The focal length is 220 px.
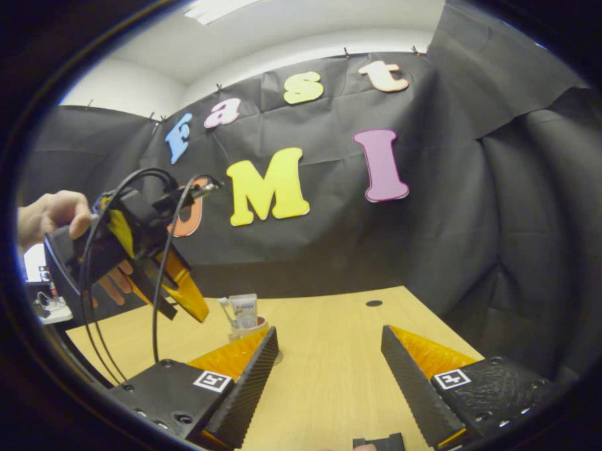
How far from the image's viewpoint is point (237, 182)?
0.922 m

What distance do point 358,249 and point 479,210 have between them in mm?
515

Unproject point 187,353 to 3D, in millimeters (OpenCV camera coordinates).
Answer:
(-319, 366, 396)

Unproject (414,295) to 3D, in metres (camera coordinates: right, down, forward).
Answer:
(0.429, 0.302, 0.685)

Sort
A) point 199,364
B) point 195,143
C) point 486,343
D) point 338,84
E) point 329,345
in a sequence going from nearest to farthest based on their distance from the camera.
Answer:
point 199,364 → point 329,345 → point 486,343 → point 338,84 → point 195,143

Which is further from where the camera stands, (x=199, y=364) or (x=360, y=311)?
(x=360, y=311)

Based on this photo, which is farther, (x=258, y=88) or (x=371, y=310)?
(x=258, y=88)

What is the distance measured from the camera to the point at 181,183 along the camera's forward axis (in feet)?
3.561

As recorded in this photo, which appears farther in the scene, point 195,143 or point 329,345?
point 195,143

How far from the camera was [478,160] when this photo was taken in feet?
1.900

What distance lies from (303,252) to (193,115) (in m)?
1.322

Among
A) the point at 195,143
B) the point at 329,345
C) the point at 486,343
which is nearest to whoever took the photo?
the point at 329,345

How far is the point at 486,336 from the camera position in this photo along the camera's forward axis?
1.665 ft

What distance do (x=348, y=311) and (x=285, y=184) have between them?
589mm

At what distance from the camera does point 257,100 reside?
38.08 inches

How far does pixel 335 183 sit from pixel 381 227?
25.5 centimetres

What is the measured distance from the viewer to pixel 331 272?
2.578ft

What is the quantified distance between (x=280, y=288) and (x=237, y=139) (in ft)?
2.771

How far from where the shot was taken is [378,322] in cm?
46.8

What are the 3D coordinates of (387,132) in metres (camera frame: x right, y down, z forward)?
(0.327, -0.427, 0.719)

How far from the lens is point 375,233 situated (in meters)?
0.738

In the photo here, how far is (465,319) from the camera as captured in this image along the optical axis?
23.28 inches

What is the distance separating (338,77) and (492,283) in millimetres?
1332
